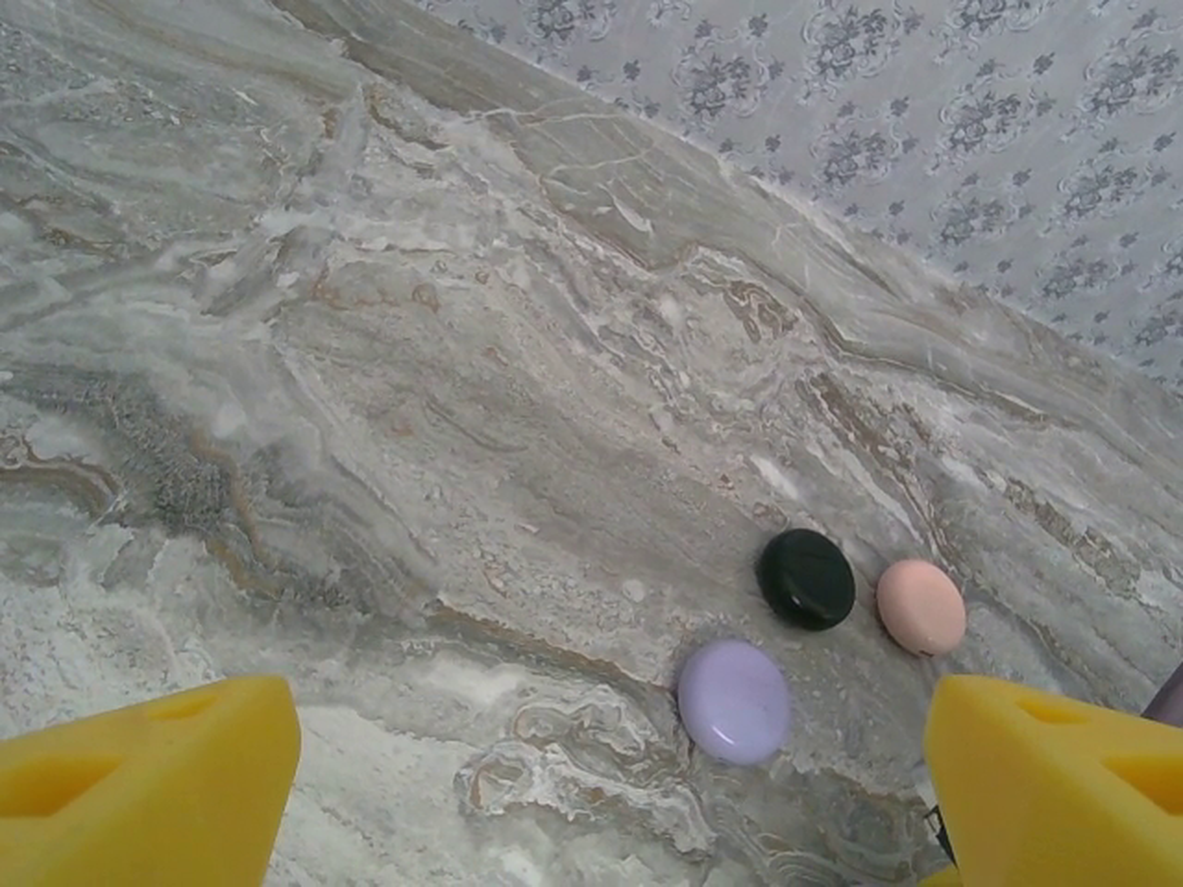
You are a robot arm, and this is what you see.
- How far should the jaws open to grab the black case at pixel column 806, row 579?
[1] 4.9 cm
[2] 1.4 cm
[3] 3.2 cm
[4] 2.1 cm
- 1
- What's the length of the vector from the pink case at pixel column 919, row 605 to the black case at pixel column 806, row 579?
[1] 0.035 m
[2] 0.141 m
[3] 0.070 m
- 3
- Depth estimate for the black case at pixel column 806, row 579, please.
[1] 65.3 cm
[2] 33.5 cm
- 2
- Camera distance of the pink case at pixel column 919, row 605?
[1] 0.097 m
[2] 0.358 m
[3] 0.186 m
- 2
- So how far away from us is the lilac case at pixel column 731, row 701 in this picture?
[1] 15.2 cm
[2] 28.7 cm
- 2
